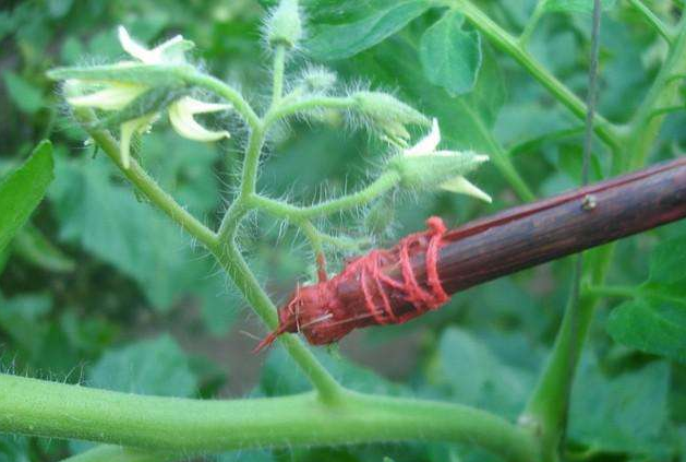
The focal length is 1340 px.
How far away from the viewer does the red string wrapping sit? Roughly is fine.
approx. 0.21 m
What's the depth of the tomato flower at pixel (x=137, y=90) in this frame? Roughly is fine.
approx. 0.20 m
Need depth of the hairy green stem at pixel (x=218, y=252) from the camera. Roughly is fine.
approx. 0.22 m
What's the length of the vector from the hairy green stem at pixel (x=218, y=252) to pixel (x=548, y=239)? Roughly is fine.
approx. 0.05 m
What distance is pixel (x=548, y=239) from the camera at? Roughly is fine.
approx. 0.21 m
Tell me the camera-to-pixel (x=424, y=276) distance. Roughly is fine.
approx. 0.21 m
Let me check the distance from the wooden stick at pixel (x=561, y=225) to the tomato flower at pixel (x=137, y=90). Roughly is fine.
approx. 0.07 m
